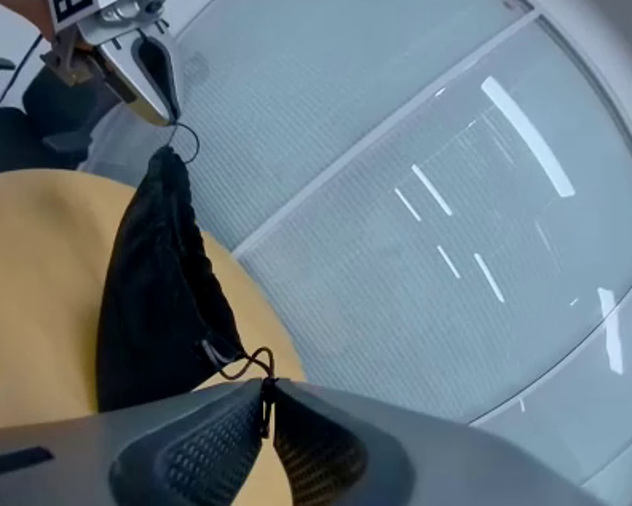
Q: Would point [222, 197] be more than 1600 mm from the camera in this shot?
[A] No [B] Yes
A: [A]
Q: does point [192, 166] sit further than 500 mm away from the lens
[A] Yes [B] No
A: [A]
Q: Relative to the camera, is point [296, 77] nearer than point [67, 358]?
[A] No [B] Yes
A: [A]
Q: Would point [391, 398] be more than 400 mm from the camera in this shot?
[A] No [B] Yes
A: [B]
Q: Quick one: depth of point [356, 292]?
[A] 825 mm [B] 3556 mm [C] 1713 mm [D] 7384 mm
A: [A]
